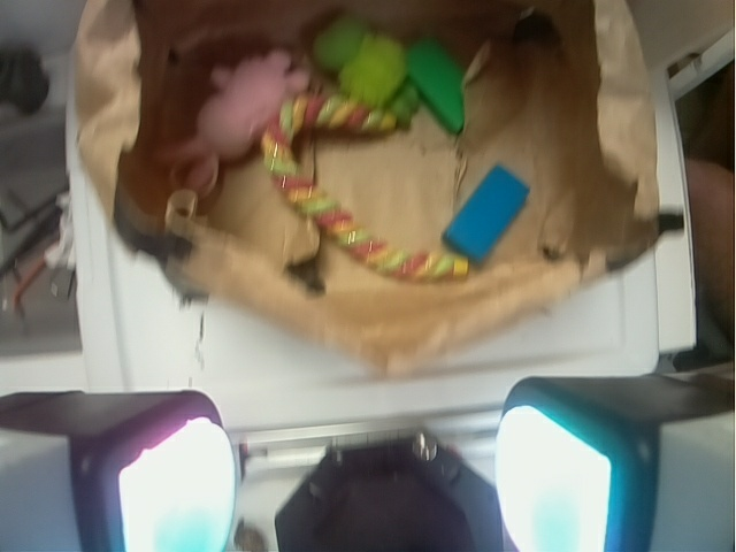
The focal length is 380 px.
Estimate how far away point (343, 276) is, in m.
0.270
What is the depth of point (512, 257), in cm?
26.8
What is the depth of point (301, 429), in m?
0.265
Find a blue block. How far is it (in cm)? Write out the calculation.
Pixel: (485, 212)
Edges: (460, 251), (515, 176)
Apparent size = sqrt((515 - 460)^2 + (251 - 176)^2) = 93 px
True size ≈ 6.5 cm
Depth = focal length * true size / apparent size = 380 * 6.5 / 93 = 26.6 cm
